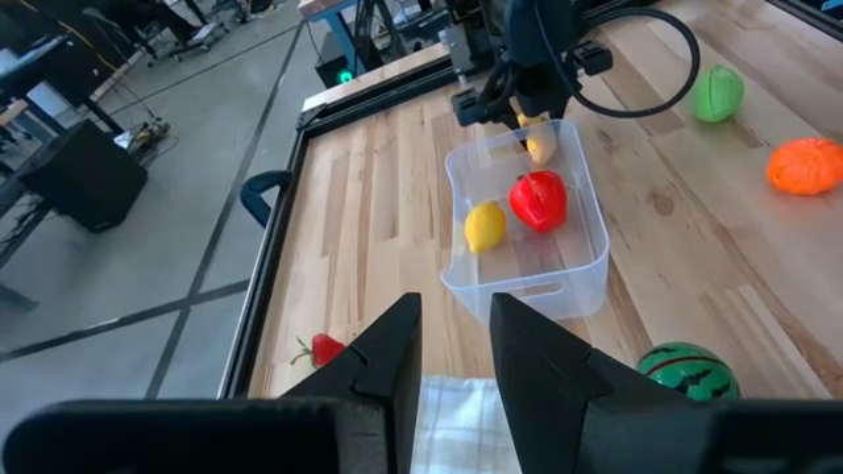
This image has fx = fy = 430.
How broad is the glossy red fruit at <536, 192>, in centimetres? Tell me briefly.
The breadth of the glossy red fruit at <536, 192> is about 5.5 cm.
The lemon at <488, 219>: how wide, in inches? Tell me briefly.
From the image, the width of the lemon at <488, 219> is estimated at 1.7 in.
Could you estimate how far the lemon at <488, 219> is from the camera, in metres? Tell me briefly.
Along the camera's viewing axis, the lemon at <488, 219> is 0.469 m out.
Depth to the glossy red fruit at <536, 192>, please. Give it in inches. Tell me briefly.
In this image, the depth of the glossy red fruit at <536, 192> is roughly 17.4 in.
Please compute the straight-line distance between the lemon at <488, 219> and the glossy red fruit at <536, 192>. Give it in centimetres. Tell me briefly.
distance from the lemon at <488, 219> to the glossy red fruit at <536, 192> is roughly 6.0 cm
